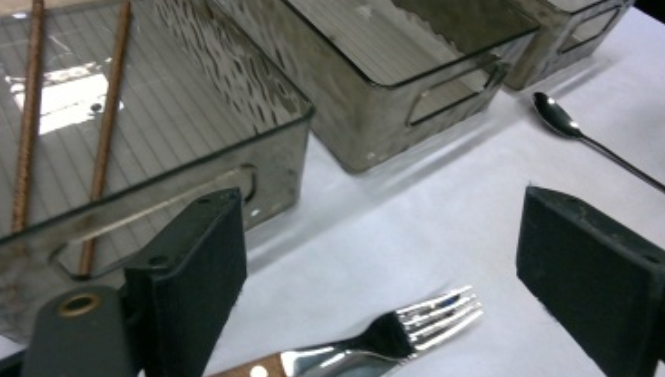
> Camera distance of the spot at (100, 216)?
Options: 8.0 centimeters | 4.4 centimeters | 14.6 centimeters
14.6 centimeters
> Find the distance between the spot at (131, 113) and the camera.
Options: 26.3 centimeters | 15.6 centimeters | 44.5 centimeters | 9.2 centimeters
26.3 centimeters
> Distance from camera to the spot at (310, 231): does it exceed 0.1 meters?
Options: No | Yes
Yes
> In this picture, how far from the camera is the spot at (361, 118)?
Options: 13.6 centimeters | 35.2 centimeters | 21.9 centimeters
21.9 centimeters
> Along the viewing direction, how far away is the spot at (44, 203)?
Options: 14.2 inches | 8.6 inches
8.6 inches
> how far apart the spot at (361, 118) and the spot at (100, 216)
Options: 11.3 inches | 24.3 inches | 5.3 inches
5.3 inches
